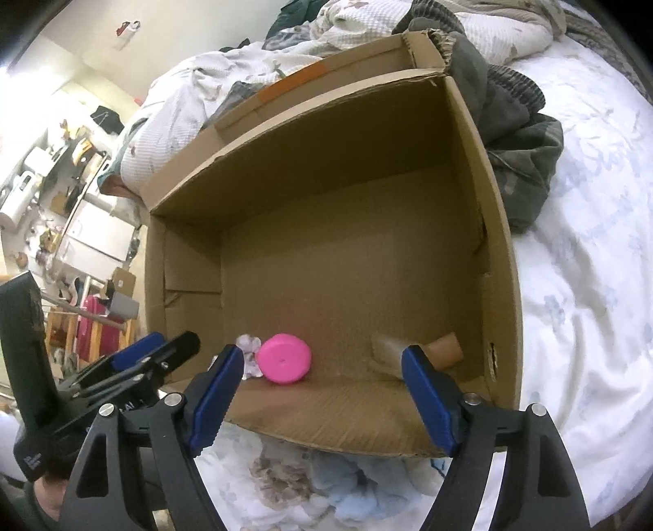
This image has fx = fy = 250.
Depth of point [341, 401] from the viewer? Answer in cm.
I'd estimate 16.6 centimeters.
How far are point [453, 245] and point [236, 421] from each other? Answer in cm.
19.9 centimeters
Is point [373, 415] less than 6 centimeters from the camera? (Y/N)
N.
